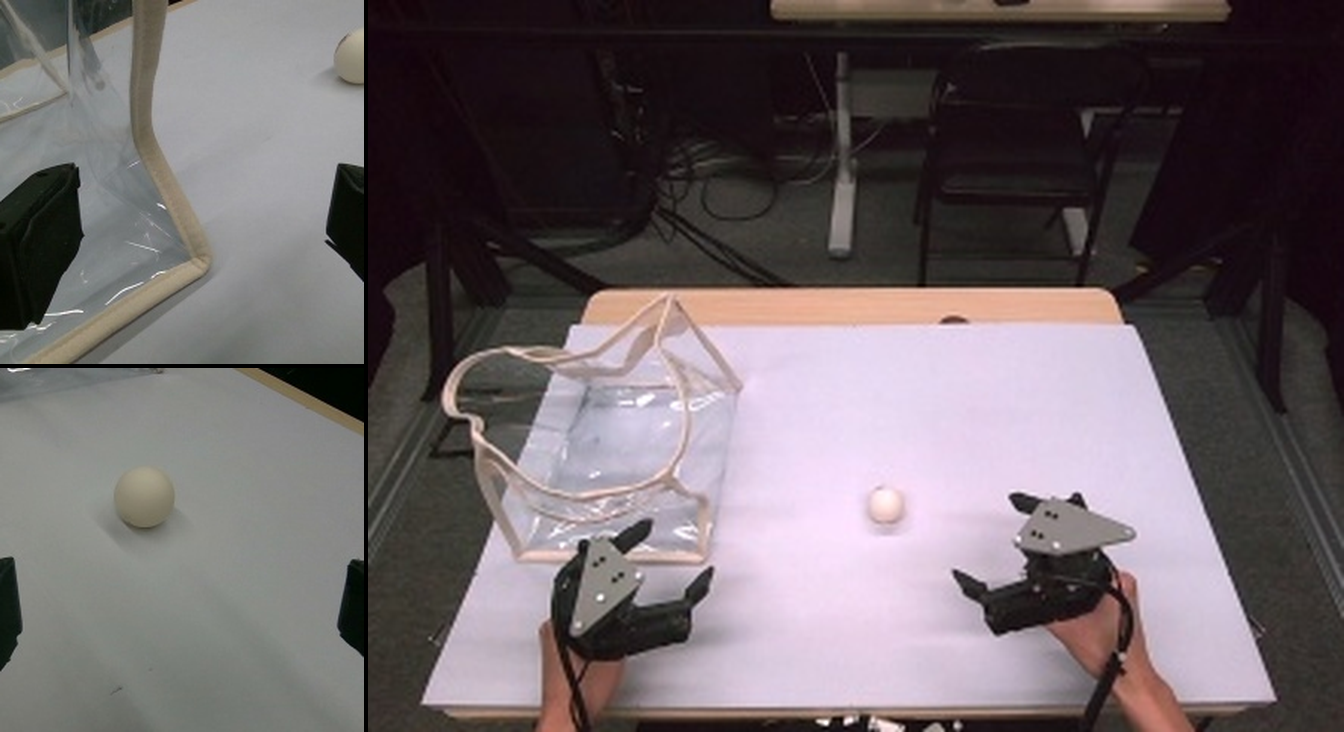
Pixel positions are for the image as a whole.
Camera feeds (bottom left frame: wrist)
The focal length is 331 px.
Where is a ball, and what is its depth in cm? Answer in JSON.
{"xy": [144, 496], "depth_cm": 20.1}
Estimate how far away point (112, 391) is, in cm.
35.2
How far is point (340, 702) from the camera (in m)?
0.165
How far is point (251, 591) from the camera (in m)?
0.202
